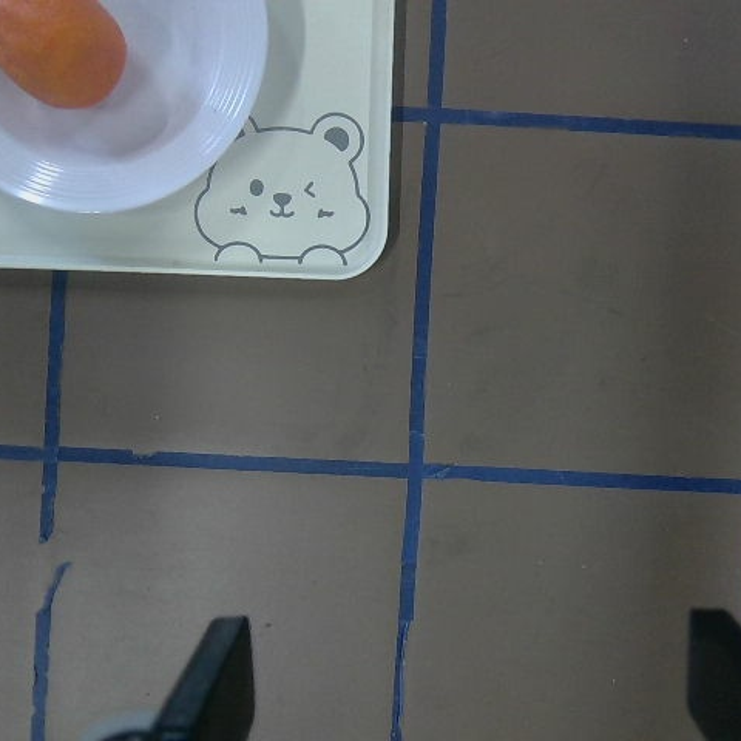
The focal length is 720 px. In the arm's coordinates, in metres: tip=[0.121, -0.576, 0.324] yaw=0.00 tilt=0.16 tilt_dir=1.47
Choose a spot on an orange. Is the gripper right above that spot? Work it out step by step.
Orange: at (60, 47)
Spot straight below the gripper: (425, 477)
Error right in the image: about -0.211 m
Error up in the image: about 0.266 m
Image right, in the arm's axes = (cos(yaw), sin(yaw)) = (cos(0.00), sin(0.00)) = (1.000, 0.000)
Image up, in the arm's axes = (-sin(yaw), cos(yaw)) = (0.000, 1.000)
Move = error right * image right + error up * image up = -0.211 * (1.000, 0.000) + 0.266 * (0.000, 1.000) = (-0.211, 0.266) m
Target = tip + move = (0.121, -0.576) + (-0.211, 0.266) = (-0.090, -0.310) m
Length of the move = sqrt((-0.211)^2 + 0.266^2) = 0.340 m
Lined up (within 0.02 m)? 0.340 >= 0.02, so no
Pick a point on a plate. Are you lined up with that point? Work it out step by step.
Plate: at (116, 155)
Spot straight below the gripper: (425, 477)
Error right in the image: about -0.201 m
Error up in the image: about 0.220 m
Image right, in the arm's axes = (cos(yaw), sin(yaw)) = (cos(0.00), sin(0.00)) = (1.000, 0.000)
Image up, in the arm's axes = (-sin(yaw), cos(yaw)) = (0.000, 1.000)
Move = error right * image right + error up * image up = -0.201 * (1.000, 0.000) + 0.220 * (0.000, 1.000) = (-0.201, 0.220) m
Target = tip + move = (0.121, -0.576) + (-0.201, 0.220) = (-0.080, -0.356) m
Length of the move = sqrt((-0.201)^2 + 0.220^2) = 0.298 m
Lined up (within 0.02 m)? 0.298 >= 0.02, so no
